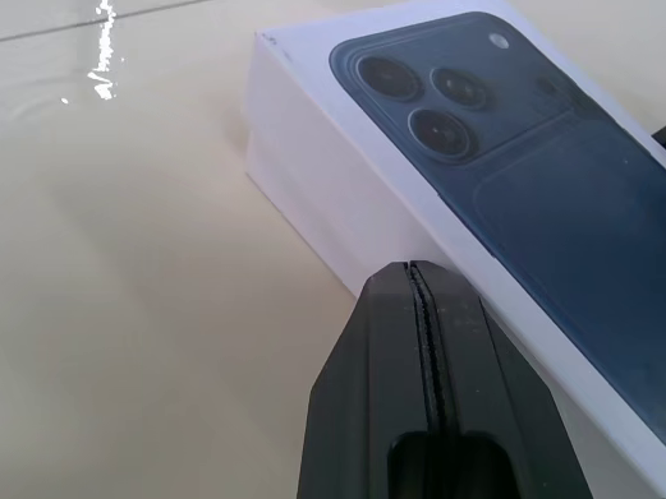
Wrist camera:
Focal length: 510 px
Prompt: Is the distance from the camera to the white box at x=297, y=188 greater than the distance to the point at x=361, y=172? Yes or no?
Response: Yes.

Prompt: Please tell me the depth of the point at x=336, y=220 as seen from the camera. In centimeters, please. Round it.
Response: Approximately 13 centimeters.

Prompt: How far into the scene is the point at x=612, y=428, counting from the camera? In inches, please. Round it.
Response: Approximately 3 inches.

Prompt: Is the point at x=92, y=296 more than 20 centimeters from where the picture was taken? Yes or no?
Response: No.

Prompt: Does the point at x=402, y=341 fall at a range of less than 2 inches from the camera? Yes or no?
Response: No.

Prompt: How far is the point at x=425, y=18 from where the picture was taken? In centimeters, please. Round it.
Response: Approximately 14 centimeters.

